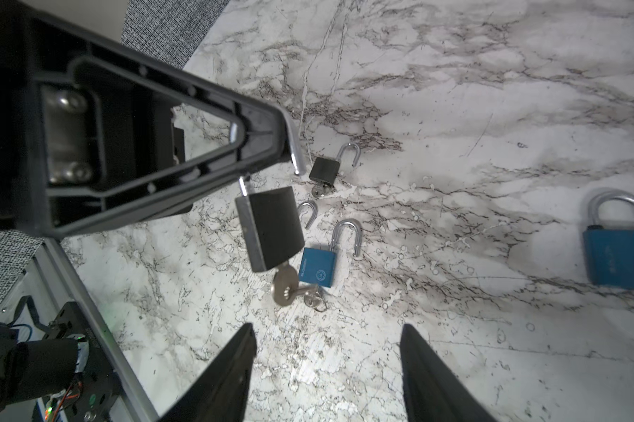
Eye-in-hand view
On the horizontal axis of the image, the gripper is positioned relative to the large black padlock near (x=271, y=231) on the right.
Relative to the large black padlock near (x=271, y=231), the small padlock near (x=323, y=170) is, in the camera's directions, 1.6 centimeters right, 4.8 centimeters up and 20.0 centimeters forward.
